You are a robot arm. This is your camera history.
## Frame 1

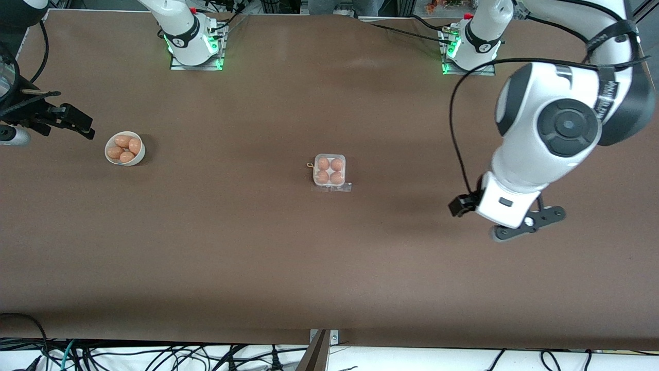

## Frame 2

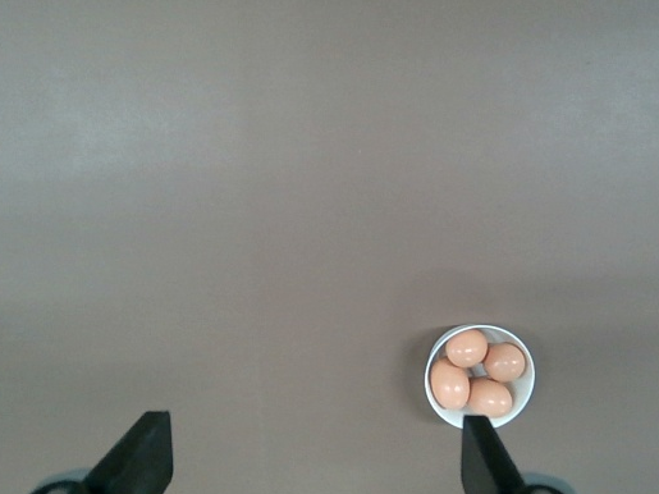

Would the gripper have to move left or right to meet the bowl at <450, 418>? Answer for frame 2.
right
